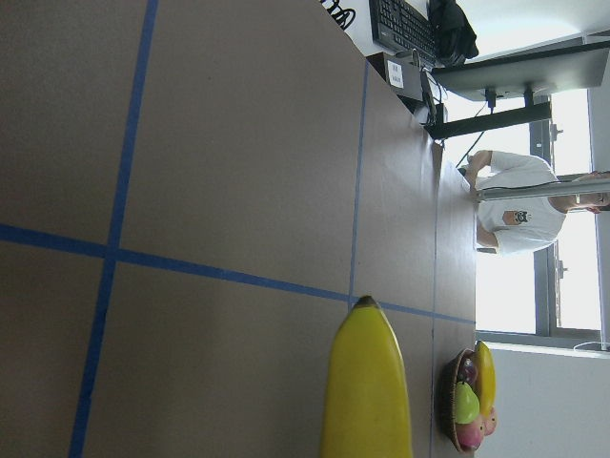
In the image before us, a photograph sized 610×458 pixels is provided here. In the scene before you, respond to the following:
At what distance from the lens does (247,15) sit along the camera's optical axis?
48.2 cm

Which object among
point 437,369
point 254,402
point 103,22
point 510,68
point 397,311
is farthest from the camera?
point 437,369

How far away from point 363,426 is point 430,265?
0.831 meters

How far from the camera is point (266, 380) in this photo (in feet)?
1.585

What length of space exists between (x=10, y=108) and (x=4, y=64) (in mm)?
28

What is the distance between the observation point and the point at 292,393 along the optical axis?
52.3cm

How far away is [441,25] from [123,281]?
1.349m

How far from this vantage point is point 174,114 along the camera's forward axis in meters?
0.392

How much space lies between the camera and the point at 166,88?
385 mm

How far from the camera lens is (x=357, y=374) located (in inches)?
7.32

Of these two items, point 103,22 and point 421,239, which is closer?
point 103,22

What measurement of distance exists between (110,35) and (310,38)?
310mm

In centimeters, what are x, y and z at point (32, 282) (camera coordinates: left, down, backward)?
(17.8, 3.4, -28.8)

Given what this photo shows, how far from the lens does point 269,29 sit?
0.514 meters

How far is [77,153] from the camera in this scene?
317mm

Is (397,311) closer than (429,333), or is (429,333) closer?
(397,311)

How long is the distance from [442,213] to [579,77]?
1.387 ft

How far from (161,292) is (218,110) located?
187 mm

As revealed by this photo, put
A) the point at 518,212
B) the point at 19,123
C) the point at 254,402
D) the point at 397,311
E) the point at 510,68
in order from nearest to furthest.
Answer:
the point at 19,123
the point at 254,402
the point at 397,311
the point at 510,68
the point at 518,212

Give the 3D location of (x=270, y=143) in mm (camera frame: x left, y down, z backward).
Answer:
(40, -100, -507)

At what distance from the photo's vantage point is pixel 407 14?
46.56 inches

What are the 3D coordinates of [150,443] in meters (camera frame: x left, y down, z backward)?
(0.125, 0.171, -0.356)

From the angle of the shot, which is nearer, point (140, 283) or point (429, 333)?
point (140, 283)
